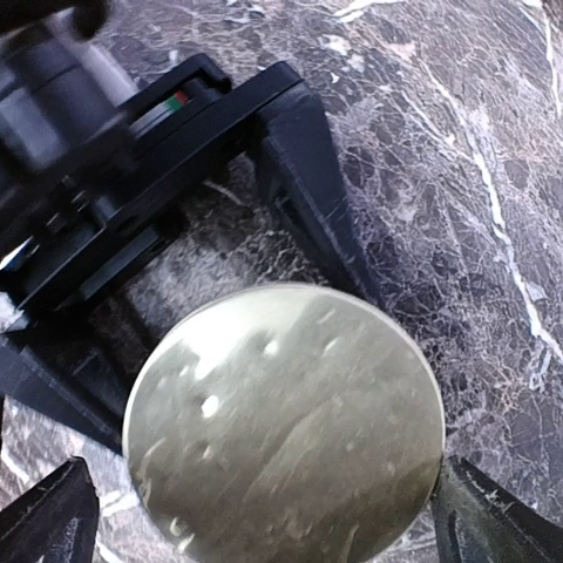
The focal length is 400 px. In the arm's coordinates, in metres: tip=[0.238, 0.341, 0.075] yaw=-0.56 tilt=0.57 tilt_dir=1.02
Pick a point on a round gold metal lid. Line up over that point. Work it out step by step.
Round gold metal lid: pixel (283, 431)
Where the gripper would land: (264, 486)
Error right in the image ≈ 0.004 m
Error up in the image ≈ 0.016 m
Image right, in the arm's axes = (cos(yaw), sin(yaw)) = (cos(-0.56), sin(-0.56)) = (0.847, -0.531)
Image up, in the arm's axes = (-sin(yaw), cos(yaw)) = (0.531, 0.847)
Move = error right * image right + error up * image up = 0.004 * (0.847, -0.531) + 0.016 * (0.531, 0.847) = (0.012, 0.011) m
Goal = tip + move = (0.238, 0.341) + (0.012, 0.011) = (0.250, 0.352) m
Distance to move = sqrt(0.012^2 + 0.011^2) = 0.016 m
Lined up to begin with (within 0.02 m)? 0.016 < 0.02, so yes
